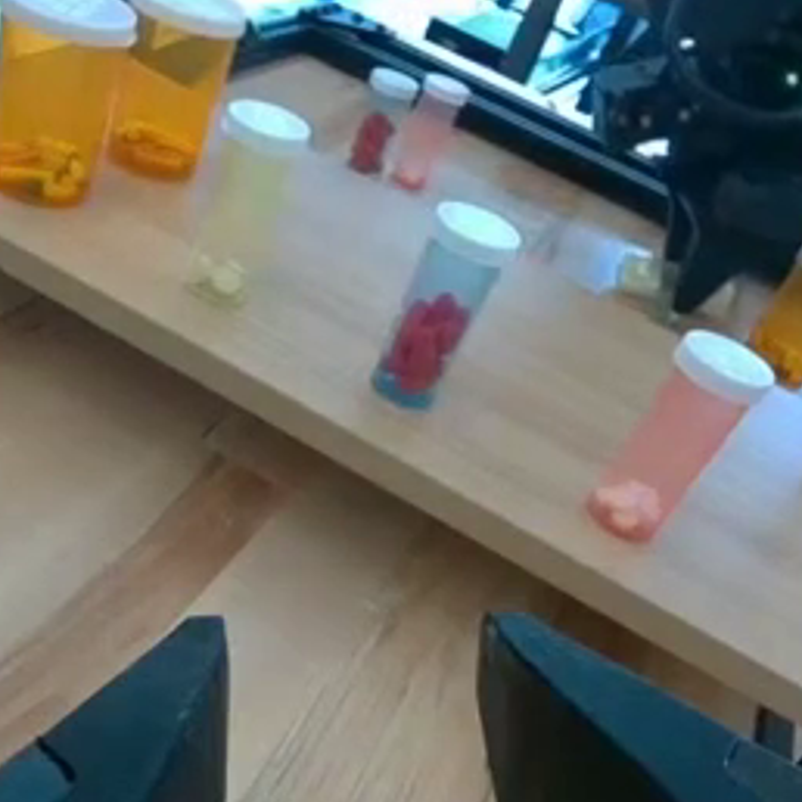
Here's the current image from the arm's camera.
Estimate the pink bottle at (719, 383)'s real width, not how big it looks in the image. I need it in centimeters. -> 2.2 cm
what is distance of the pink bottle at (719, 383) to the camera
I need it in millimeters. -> 269 mm
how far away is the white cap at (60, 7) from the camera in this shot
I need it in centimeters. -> 31.7 cm
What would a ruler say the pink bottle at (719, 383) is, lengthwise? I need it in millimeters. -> 64 mm
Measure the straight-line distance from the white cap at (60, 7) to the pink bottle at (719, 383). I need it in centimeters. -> 22.9 cm
